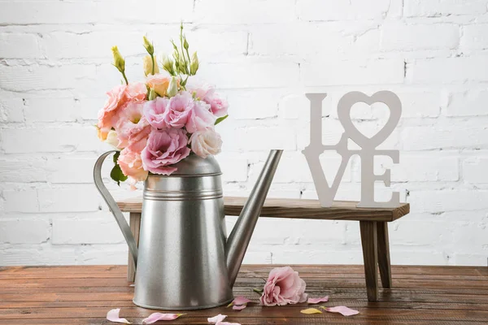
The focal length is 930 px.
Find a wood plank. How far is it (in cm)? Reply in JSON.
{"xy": [298, 209], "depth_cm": 138.6}
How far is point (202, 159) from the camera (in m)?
1.314
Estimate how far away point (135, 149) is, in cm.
128.4
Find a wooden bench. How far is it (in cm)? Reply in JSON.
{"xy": [315, 211], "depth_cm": 138.2}
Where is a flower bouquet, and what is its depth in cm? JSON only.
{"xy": [160, 114], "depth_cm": 126.7}
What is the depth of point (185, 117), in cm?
126.9
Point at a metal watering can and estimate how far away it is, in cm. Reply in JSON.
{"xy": [188, 235], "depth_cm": 129.1}
